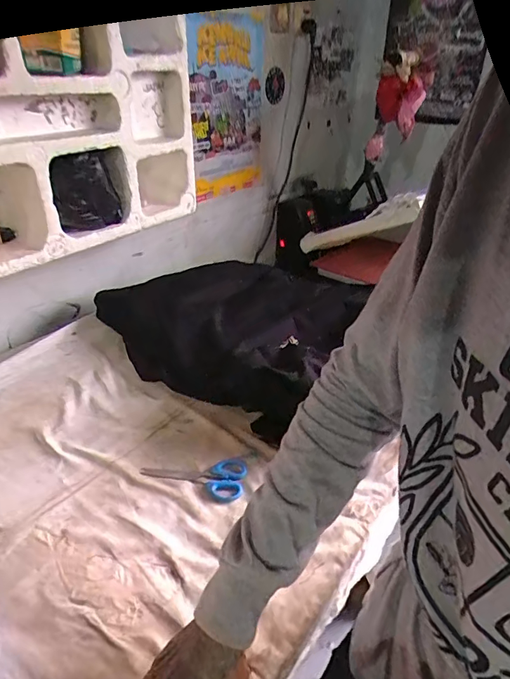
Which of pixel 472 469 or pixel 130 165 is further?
pixel 130 165

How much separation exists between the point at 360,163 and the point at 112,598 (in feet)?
5.184

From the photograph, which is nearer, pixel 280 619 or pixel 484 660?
pixel 484 660

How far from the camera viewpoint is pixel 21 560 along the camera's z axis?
525 millimetres

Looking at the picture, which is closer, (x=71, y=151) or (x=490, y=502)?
(x=490, y=502)

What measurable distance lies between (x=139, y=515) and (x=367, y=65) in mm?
1568

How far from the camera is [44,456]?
0.659 m

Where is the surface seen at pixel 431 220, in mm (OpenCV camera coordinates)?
(115, -78, 291)

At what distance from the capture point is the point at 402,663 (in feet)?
1.384

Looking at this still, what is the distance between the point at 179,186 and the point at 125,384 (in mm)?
471

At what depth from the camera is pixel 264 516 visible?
15.51 inches

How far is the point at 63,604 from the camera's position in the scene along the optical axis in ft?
1.598

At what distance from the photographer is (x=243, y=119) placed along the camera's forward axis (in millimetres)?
1264

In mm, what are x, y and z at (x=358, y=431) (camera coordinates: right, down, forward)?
(97, 86, 415)

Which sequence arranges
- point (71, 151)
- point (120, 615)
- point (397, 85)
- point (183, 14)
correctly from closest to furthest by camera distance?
point (120, 615), point (71, 151), point (183, 14), point (397, 85)

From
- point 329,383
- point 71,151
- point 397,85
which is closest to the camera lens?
point 329,383

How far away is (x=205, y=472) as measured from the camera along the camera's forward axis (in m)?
0.642

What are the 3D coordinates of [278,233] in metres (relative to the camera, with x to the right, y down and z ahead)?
(0.076, -0.349, 1.458)

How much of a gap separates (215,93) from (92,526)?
98.1 cm

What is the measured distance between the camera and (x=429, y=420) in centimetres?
32.3

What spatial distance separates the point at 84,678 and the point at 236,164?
125.2 centimetres

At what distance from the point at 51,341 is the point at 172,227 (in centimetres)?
41.9

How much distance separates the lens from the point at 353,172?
5.350ft
